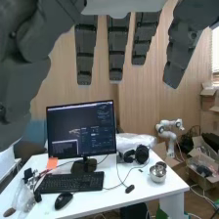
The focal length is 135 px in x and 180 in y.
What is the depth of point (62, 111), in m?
1.060
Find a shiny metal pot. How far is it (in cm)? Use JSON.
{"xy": [157, 172], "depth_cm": 87.7}
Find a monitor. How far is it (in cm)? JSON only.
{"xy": [81, 131], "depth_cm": 106.0}
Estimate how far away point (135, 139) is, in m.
1.192
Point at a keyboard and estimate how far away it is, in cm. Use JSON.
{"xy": [71, 182], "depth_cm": 90.6}
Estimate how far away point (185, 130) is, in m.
2.989
